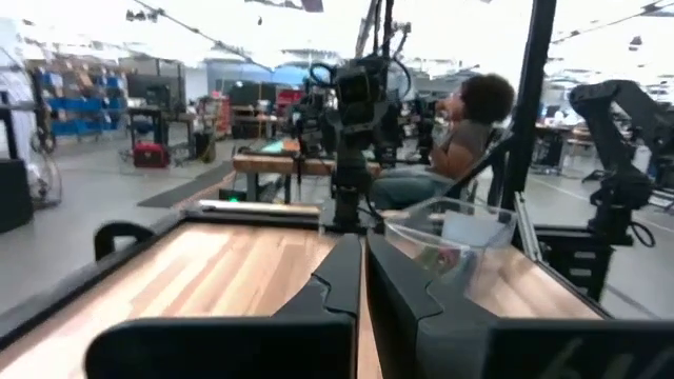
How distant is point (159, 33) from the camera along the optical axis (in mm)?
5014

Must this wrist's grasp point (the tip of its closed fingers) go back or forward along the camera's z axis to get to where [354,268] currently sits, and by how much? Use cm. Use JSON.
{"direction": "back", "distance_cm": 3.0}

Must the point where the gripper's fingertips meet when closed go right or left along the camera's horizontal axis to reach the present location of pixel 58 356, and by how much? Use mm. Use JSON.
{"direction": "left", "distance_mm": 305}

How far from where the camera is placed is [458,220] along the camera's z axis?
67.3 centimetres

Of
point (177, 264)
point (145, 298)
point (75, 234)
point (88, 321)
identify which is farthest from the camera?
point (75, 234)

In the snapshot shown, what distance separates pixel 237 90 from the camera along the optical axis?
519.2 cm

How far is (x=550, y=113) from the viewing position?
15.603 ft

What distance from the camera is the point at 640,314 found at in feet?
6.658

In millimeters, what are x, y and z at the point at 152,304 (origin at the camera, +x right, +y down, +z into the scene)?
(-253, 152, 457)

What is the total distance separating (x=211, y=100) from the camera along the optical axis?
521.9 centimetres

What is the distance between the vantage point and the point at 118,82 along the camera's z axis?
17.494ft

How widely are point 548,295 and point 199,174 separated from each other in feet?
16.329

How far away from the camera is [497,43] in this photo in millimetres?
4337

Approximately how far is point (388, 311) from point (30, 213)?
396.2cm

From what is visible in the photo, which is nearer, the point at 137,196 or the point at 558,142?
the point at 137,196

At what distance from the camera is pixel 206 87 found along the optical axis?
532.1cm

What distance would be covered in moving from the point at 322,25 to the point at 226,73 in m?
1.630

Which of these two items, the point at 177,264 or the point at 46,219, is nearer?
the point at 177,264

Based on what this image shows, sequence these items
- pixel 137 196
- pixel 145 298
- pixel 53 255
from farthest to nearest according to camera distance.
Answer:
pixel 137 196 → pixel 53 255 → pixel 145 298

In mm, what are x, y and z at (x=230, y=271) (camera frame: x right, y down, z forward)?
(-181, 131, 565)

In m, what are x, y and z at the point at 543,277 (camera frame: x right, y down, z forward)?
(0.357, 0.149, 0.590)

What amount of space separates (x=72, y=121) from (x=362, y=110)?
21.143ft

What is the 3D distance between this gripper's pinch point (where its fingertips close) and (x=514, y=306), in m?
0.481

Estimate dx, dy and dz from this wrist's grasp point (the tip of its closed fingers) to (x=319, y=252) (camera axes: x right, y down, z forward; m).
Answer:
(-0.048, 0.097, 0.550)

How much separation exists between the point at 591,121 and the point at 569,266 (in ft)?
1.096

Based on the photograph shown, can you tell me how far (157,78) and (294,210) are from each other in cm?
540.7
